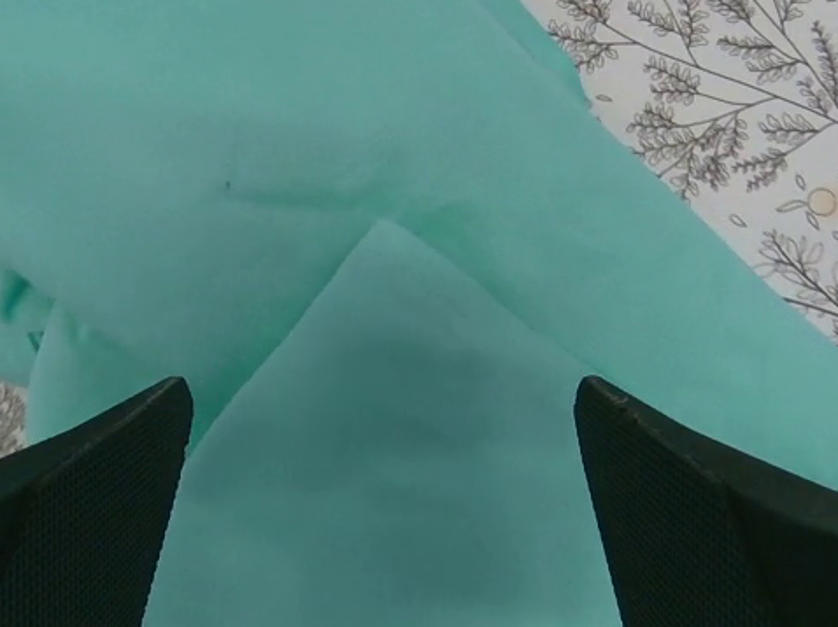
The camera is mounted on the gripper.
Prompt: In the left-right direction, how far is the teal cloth at (234, 135) from the fingers?
Response: 43 mm left

Prompt: Determine the axial distance between the fingertips and the teal cloth at (234, 135).
Response: 81 mm

